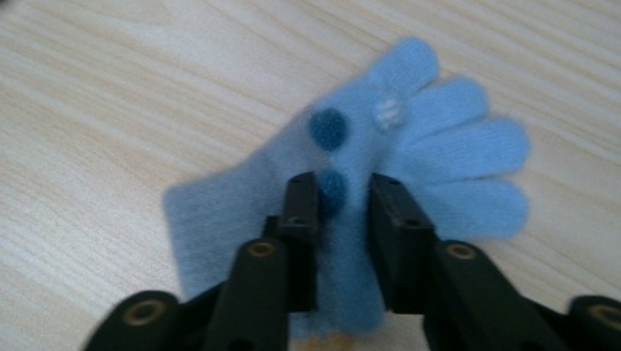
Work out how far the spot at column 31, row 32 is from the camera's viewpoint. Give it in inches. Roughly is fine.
About 5 inches from the camera.
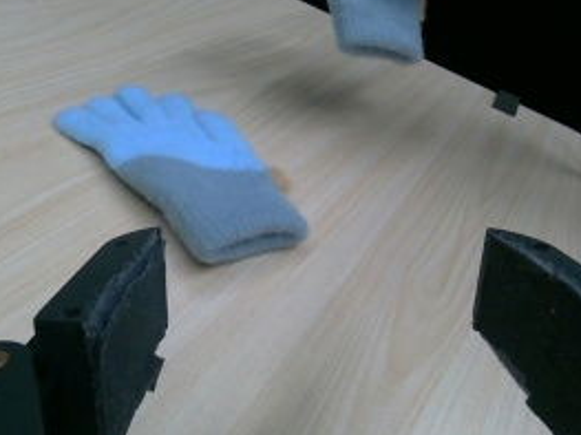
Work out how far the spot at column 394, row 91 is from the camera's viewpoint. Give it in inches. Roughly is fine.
About 15 inches from the camera.
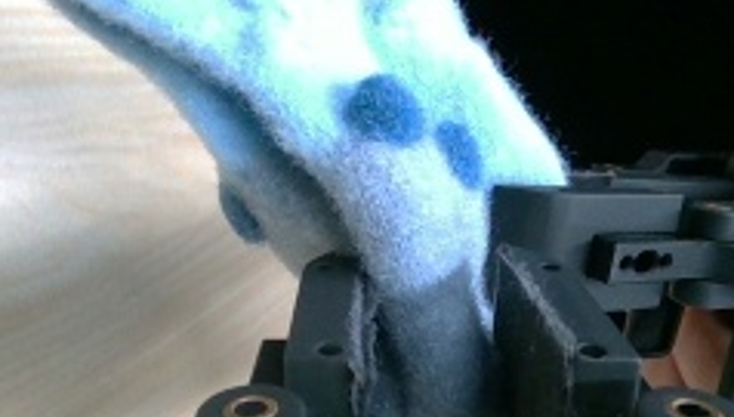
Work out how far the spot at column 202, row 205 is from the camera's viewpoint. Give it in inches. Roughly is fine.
About 9 inches from the camera.
